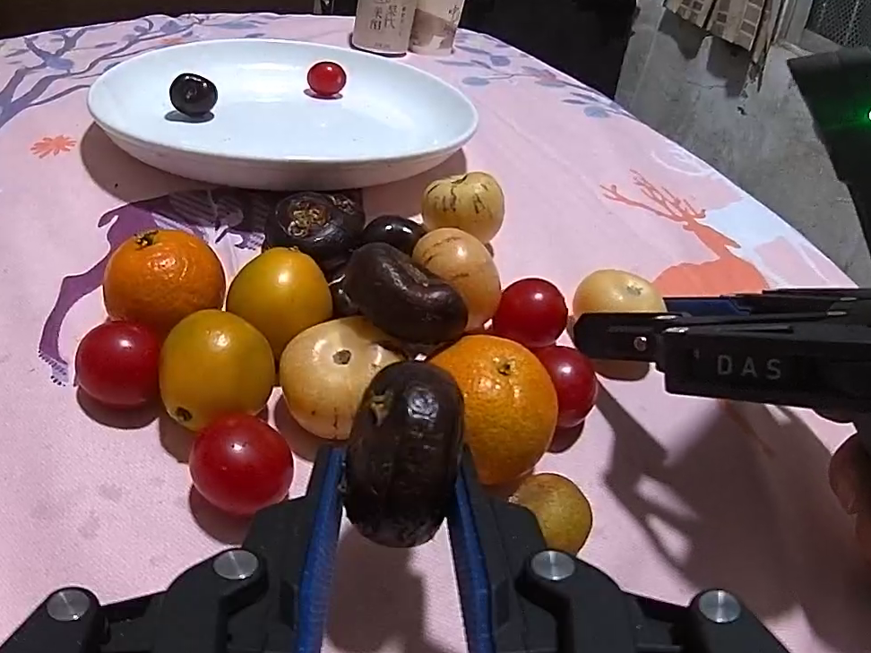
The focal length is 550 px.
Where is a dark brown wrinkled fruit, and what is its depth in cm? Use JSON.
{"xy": [407, 437], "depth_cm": 10.3}
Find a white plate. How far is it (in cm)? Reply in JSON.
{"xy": [397, 122], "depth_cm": 38.5}
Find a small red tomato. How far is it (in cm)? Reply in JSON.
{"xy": [243, 465], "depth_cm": 13.5}
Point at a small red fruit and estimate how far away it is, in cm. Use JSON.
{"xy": [327, 77], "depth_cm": 39.0}
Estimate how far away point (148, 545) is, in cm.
13.4
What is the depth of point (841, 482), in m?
0.135
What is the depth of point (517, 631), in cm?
6.5
